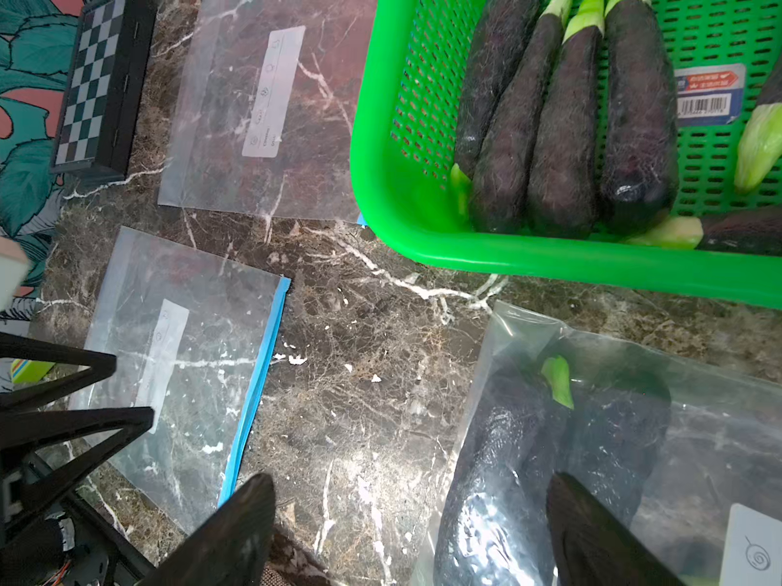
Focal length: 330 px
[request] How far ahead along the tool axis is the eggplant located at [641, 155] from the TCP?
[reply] Looks like 129 millimetres.
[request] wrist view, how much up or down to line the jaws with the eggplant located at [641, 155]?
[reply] 75 millimetres up in the wrist view.
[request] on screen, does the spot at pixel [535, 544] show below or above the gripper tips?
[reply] In the picture, the spot at pixel [535, 544] is below the gripper tips.
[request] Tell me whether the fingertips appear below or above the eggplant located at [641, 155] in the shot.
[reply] In the shot, the fingertips are below the eggplant located at [641, 155].
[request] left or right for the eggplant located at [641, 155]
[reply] The answer is right.
